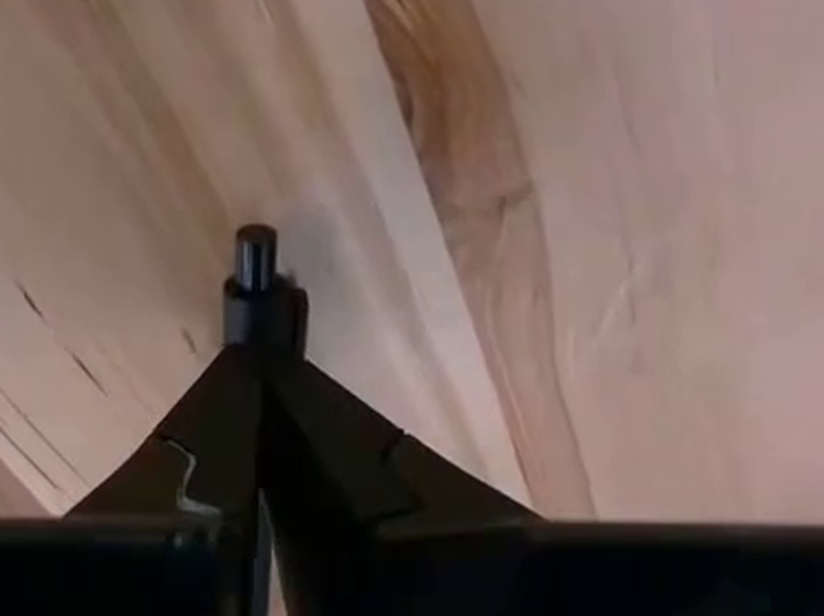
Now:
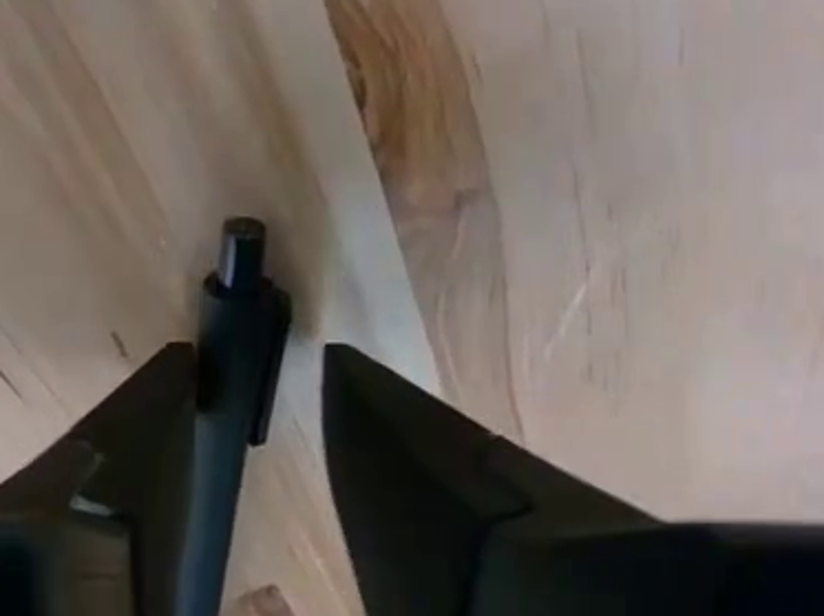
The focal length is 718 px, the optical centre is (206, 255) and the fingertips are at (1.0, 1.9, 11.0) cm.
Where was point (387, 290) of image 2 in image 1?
[437, 288]
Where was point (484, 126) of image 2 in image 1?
[524, 134]
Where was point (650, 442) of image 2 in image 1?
[699, 434]
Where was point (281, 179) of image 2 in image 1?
[335, 187]
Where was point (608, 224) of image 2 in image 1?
[649, 224]
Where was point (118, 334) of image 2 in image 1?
[187, 332]
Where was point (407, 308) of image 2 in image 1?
[456, 305]
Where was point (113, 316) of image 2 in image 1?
[183, 315]
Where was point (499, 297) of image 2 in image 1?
[543, 295]
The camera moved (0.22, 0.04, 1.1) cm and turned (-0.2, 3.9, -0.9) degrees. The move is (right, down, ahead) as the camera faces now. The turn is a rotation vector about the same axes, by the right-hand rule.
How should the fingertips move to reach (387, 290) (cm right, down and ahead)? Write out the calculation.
Same point in image 1: (437, 288)
Lens distortion: small
Without the rotation = (437, 288) rotated by (0.2, -3.9, 0.9) degrees = (384, 288)
Disparity in x = 384 − 387 = -3 px, too small to triangulate
Estimated depth ≈ 11.2 cm
Right of the camera = (x − centre x) × depth / focal length = (387 − 206) × 11.2 / 718 = 2.8 cm
Down from the camera = (y − centre y) × depth / focal length = (290 − 255) × 11.2 / 718 = 0.5 cm
Offset = (right, down, depth) − fingertips = (2.8, 0.5, 11.2) − (1.0, 1.9, 11.0) = (1.8, -1.4, 0.2) cm
Between the fingers? maybe
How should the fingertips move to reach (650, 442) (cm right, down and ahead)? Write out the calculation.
Same point in image 1: (699, 434)
Lens distortion: small
Without the rotation = (699, 434) rotated by (0.2, -3.9, 0.9) degrees = (627, 431)
Disparity in x = 627 − 650 = -23 px
Pixels from centre = 627 − 206 = 421 px
Depth = (focal length × move right − pixels from centre × move ahead) / disparity = (718 × 0.22 − 421 × 1.1) / (-23) = (157.96 − 463.1) / (-23) = -305.14 / (-23) = 13.3 cm
Right of the camera = (x − centre x) × depth / focal length = (650 − 206) × 13.3 / 718 = 8.2 cm
Down from the camera = (y − centre y) × depth / focal length = (442 − 255) × 13.3 / 718 = 3.5 cm
Offset = (right, down, depth) − fingertips = (8.2, 3.5, 13.3) − (1.0, 1.9, 11.0) = (7.2, 1.6, 2.3) cm
Between the fingers? no
